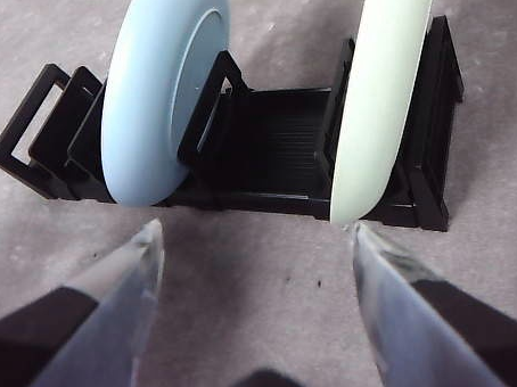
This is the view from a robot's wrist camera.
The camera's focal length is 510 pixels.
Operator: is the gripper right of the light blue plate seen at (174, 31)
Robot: Yes
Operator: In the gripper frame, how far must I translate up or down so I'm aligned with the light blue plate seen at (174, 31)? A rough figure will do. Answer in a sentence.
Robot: The TCP, moving up or down in the gripper frame to center on the light blue plate seen at (174, 31), needs to go 22 millimeters up.
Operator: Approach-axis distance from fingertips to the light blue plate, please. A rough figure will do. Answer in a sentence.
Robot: Along where the gripper points, the separation between its tips and the light blue plate is 200 millimeters.
